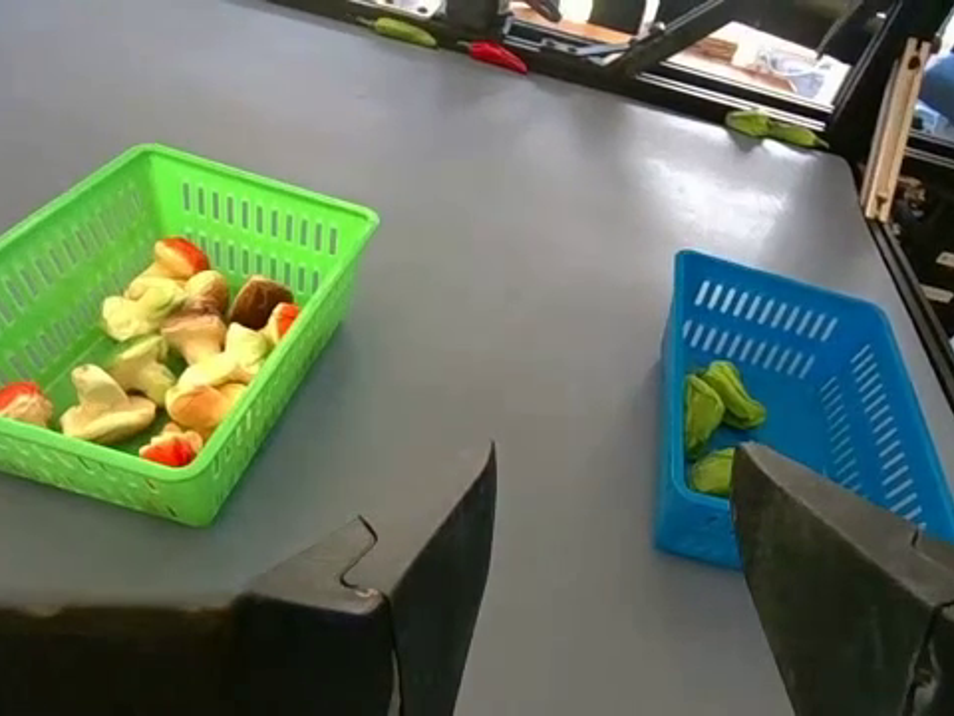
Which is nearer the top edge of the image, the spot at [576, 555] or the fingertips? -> The fingertips.
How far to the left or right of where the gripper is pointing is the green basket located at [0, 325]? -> Left by 206 millimeters.
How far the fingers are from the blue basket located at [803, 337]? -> 267 millimeters.
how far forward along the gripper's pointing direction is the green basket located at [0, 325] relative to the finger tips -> 123 millimeters.
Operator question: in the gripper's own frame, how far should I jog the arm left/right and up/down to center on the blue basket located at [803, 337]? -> Right by 128 millimeters, then down by 47 millimeters.
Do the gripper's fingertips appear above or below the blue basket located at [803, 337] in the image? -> Below.
